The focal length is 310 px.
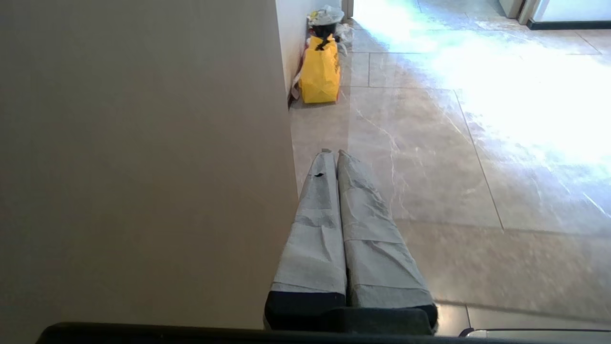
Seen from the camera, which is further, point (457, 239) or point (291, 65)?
point (291, 65)

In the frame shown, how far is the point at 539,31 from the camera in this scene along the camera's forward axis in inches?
77.11

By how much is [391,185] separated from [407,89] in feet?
2.226

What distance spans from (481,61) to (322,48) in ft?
3.140

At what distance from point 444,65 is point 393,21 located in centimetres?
72.0

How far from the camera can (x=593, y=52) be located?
5.634 ft

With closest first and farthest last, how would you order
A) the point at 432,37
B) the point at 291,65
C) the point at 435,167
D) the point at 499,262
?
the point at 499,262 < the point at 435,167 < the point at 291,65 < the point at 432,37

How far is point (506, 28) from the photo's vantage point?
2023 millimetres

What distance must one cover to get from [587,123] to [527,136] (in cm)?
28.4

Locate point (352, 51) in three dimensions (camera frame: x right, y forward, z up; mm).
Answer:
(279, 1876, 754)

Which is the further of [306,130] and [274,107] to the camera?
[306,130]

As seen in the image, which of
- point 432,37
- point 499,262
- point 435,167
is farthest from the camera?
point 432,37

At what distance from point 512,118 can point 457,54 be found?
0.651 m

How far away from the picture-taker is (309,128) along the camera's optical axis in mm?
1335

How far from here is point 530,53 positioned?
1.744m

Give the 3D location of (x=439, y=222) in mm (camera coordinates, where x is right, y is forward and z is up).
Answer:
(409, 952, -139)

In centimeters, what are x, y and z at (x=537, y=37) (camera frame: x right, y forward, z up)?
(141.5, 188.8, 84.9)

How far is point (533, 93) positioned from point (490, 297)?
1140mm

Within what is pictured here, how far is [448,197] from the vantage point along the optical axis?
1.023 metres

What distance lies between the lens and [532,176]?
1.070m

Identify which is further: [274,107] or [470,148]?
[470,148]

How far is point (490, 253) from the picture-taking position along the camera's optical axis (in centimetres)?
86.8

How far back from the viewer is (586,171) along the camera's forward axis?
1.072m
